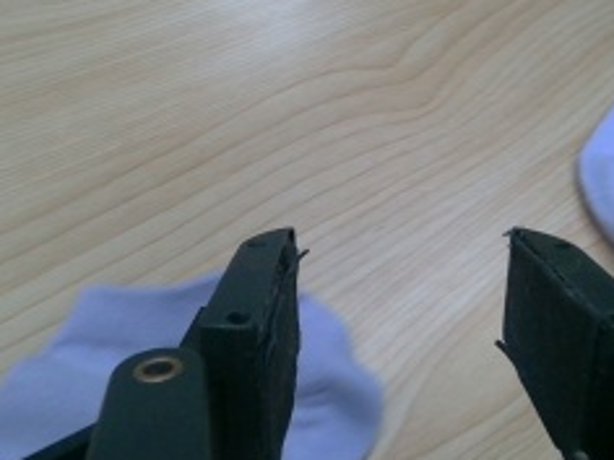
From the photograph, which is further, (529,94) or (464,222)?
(529,94)

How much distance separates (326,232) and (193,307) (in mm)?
54

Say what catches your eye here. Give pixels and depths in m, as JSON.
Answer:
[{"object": "lilac sock", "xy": [100, 336], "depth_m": 0.167}]

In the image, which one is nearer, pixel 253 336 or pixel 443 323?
pixel 253 336

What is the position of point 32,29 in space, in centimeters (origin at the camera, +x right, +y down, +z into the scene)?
(-11.3, -8.3, 24.1)

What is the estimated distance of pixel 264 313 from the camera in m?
0.078

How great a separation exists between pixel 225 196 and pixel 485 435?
0.380ft

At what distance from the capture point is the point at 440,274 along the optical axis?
0.188 metres

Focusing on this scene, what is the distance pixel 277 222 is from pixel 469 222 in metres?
0.069

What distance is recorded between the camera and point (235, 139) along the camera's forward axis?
216 mm

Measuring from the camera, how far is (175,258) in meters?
0.188

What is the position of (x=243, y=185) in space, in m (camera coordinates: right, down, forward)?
(-0.022, -0.016, 0.205)

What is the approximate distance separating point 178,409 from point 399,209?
0.489ft

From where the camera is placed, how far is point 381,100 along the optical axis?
0.751ft

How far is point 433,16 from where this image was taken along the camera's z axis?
0.258m

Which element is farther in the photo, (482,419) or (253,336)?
(482,419)

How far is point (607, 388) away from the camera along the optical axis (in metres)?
0.070

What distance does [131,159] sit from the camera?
208 mm
